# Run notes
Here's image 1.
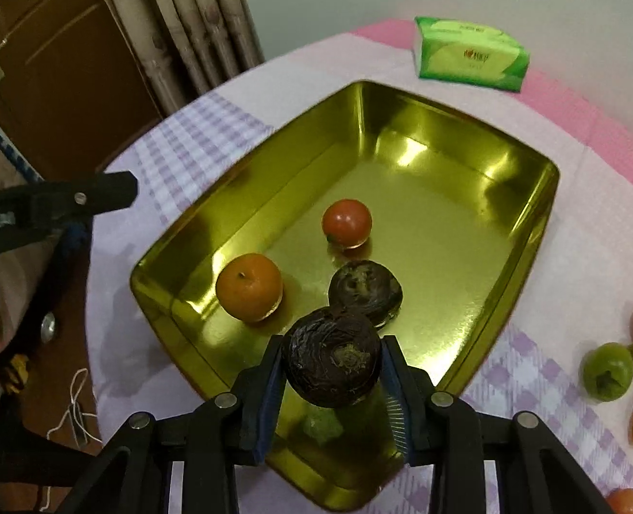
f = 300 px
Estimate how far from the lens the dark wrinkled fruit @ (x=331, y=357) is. ~10.2 centimetres
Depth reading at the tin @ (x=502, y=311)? ~11.1 centimetres
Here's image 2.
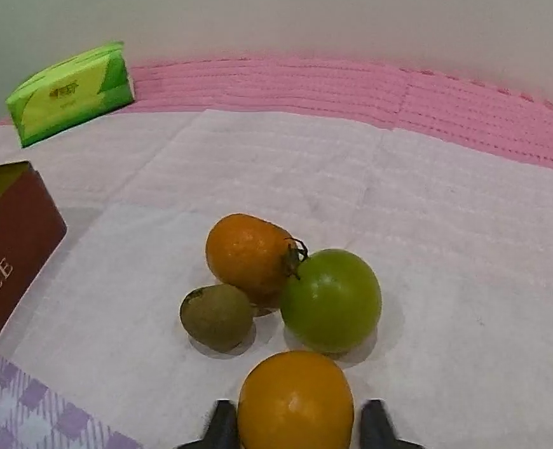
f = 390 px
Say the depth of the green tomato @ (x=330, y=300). ~12.0 centimetres
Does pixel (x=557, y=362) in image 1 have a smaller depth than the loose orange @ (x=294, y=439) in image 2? no
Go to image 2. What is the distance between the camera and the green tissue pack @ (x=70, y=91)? ~34.1 centimetres
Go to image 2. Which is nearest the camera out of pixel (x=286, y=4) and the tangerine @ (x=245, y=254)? the tangerine @ (x=245, y=254)
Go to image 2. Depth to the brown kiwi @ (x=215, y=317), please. ~13.1 centimetres
